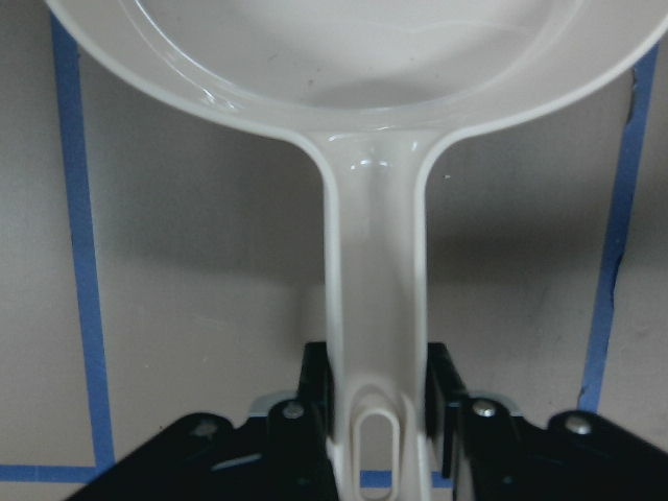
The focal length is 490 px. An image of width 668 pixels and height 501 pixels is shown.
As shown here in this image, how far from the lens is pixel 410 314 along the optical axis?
15.1 cm

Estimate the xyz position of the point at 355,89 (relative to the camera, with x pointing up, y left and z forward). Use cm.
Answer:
(6.5, -0.5, 19.7)

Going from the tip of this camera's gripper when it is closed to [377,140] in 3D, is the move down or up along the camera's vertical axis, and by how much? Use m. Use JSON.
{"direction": "up", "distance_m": 0.073}

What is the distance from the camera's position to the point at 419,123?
0.628 feet

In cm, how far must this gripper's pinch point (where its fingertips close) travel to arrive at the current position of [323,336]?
7.3

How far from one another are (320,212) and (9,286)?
14.5 centimetres

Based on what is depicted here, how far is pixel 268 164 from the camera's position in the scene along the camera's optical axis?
210 mm

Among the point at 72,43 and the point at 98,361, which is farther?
the point at 98,361

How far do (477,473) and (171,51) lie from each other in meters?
0.177

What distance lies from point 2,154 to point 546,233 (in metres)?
0.239

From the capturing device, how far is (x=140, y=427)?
0.238 meters

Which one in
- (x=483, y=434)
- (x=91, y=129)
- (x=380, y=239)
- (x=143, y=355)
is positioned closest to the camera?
(x=483, y=434)

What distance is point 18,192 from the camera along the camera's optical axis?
0.210 meters

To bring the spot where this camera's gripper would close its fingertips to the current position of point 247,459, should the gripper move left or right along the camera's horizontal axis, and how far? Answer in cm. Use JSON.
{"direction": "left", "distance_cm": 3.1}

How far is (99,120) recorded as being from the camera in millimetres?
204

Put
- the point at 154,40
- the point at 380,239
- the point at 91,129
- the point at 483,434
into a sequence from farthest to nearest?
the point at 91,129 → the point at 154,40 → the point at 380,239 → the point at 483,434

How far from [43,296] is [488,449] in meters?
0.210

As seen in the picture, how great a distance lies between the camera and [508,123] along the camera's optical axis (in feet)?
0.490

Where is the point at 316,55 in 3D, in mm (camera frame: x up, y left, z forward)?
(77, 10, 193)

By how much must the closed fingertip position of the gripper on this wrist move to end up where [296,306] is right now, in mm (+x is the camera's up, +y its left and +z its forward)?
(12, 32, 66)

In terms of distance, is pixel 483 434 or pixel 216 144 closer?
pixel 483 434

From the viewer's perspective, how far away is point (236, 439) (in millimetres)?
106

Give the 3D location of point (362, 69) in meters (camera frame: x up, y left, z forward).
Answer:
(0.072, -0.008, 0.195)

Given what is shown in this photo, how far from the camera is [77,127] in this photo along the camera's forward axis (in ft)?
0.671

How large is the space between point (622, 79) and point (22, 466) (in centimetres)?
33.2

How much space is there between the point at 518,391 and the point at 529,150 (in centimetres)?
11.6

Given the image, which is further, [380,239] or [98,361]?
[98,361]
